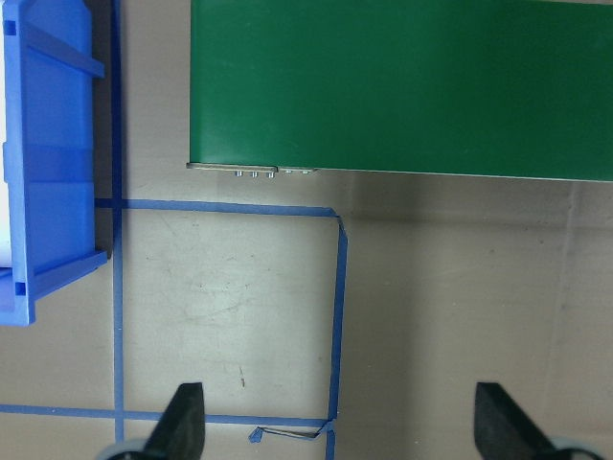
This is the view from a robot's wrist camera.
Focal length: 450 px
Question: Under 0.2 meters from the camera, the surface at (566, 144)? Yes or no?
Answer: no

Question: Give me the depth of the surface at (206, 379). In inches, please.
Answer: 19.8 inches

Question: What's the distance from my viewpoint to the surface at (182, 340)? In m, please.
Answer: 0.494 meters

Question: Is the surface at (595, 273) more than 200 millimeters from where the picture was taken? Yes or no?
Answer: yes

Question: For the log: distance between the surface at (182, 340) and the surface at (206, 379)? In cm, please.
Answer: 5.2 centimeters

